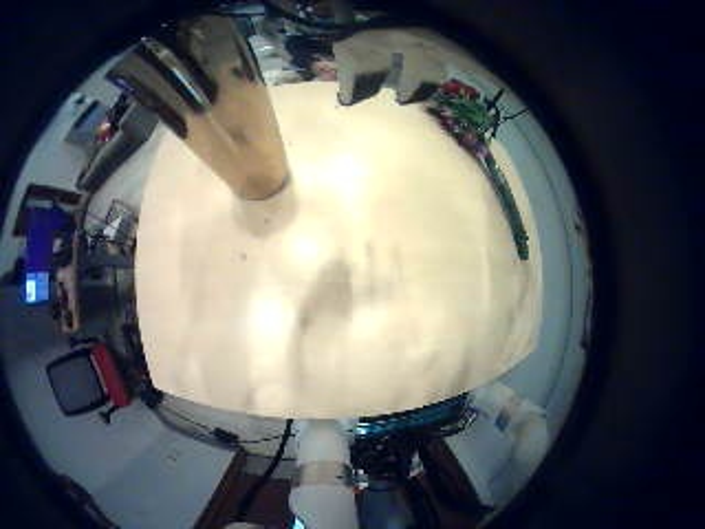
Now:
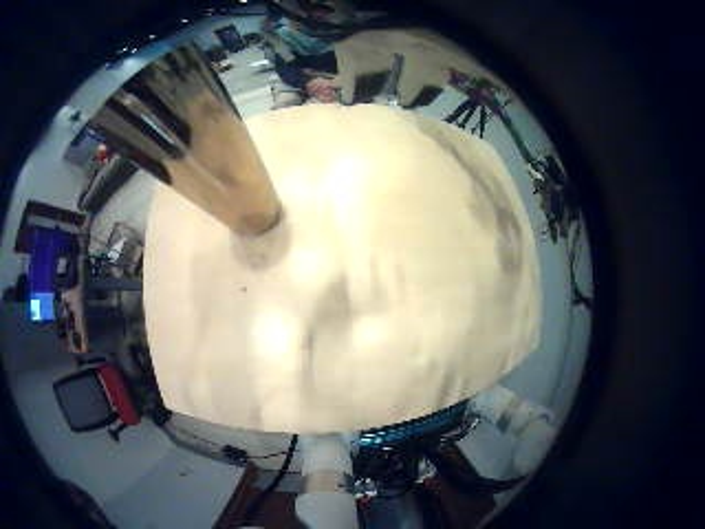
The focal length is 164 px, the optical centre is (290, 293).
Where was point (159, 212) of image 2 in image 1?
[161, 181]
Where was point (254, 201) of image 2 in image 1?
[263, 163]
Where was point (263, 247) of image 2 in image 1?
[266, 214]
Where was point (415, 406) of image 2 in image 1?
[413, 397]
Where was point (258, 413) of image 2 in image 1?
[252, 395]
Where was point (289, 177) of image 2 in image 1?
[300, 150]
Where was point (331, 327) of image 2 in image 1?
[334, 305]
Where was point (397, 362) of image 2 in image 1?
[399, 349]
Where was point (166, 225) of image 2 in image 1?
[167, 194]
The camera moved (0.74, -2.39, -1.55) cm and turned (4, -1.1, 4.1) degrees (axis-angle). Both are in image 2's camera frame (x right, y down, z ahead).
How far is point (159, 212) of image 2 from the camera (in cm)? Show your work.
In image 1: (161, 181)
Lens distortion: too large to triangulate
Depth by eye ~ 33.0 cm
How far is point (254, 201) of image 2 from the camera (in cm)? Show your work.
In image 1: (263, 163)
Lens distortion: too large to triangulate
Depth by eye ~ 18.8 cm
